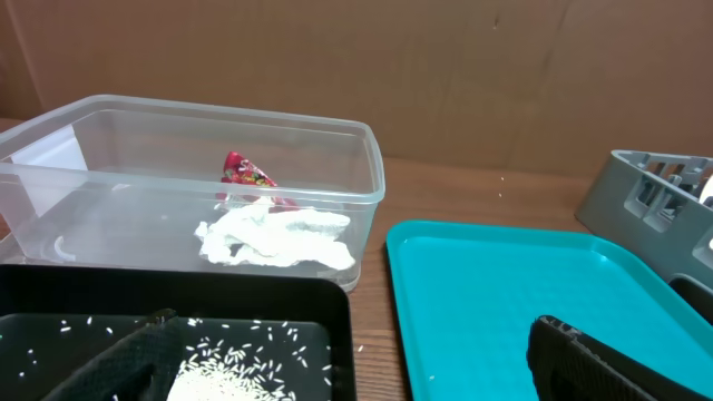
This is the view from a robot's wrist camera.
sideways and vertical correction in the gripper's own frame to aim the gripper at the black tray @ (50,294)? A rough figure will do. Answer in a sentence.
The alignment correction needed for the black tray @ (50,294) in gripper coordinates is 9 in to the left and 4 in down.
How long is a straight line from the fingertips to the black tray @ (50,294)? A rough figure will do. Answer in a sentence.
The gap from the gripper tips to the black tray is around 11 in.
